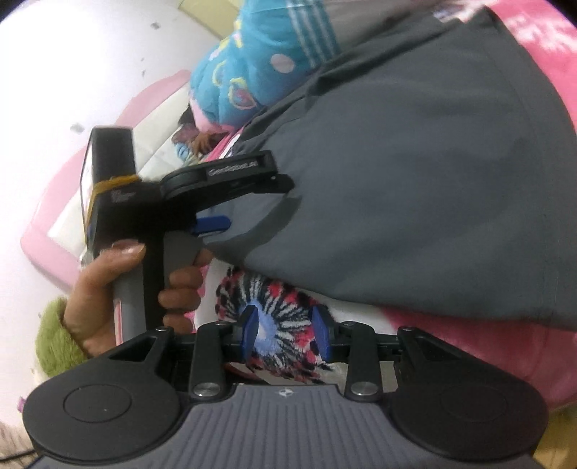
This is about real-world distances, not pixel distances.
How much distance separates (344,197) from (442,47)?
0.638 feet

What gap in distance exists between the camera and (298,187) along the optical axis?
0.23m

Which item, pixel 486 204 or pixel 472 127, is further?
pixel 472 127

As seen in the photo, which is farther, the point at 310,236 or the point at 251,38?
the point at 251,38

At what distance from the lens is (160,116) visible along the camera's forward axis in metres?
1.23

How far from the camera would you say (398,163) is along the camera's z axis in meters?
0.14

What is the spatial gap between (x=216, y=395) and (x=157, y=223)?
0.16m

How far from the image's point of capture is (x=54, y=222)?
82.2cm

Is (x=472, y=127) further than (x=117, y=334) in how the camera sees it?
No

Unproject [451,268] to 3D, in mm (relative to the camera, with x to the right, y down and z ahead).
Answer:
(67, 9, 95)

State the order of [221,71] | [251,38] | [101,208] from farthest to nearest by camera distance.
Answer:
[221,71]
[251,38]
[101,208]

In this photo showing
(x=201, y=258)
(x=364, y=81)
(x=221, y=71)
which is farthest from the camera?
(x=221, y=71)

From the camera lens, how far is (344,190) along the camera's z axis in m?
0.17

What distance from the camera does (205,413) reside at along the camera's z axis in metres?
0.05

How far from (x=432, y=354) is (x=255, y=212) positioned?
0.22 m

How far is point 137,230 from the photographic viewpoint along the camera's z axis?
0.17 meters

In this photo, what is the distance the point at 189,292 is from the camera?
0.20 meters

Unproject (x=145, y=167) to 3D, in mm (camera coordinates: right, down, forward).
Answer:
(-670, -382, 1125)

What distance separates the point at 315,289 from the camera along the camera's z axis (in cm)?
15.6

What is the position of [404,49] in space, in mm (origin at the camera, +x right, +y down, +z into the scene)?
(131, -220, 221)

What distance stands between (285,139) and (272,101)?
0.42m

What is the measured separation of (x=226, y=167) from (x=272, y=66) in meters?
0.51

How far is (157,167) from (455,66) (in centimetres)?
128.9
